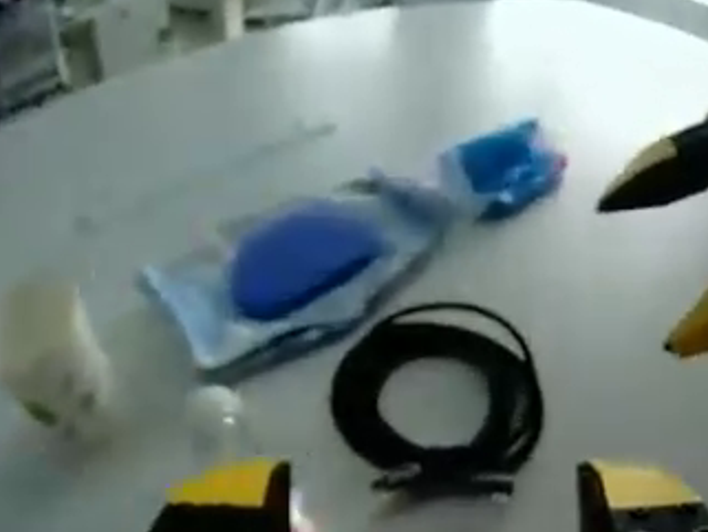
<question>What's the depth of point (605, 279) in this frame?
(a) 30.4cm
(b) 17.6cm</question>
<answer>(a) 30.4cm</answer>
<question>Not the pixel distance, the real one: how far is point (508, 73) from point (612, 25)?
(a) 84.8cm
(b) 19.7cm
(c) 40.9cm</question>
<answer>(a) 84.8cm</answer>
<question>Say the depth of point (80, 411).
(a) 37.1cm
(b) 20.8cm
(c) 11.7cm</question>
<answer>(b) 20.8cm</answer>
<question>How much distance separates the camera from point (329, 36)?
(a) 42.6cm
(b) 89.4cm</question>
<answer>(b) 89.4cm</answer>
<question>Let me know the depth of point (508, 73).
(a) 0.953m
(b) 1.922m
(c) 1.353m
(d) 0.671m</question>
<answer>(d) 0.671m</answer>
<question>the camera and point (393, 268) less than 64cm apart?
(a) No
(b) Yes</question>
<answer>(b) Yes</answer>
